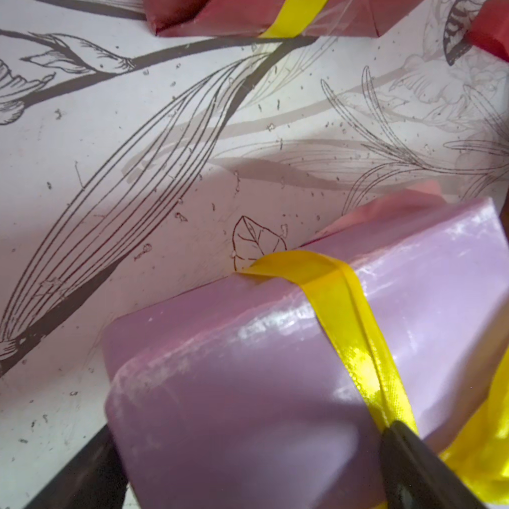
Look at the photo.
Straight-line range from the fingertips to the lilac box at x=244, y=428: 2 cm.
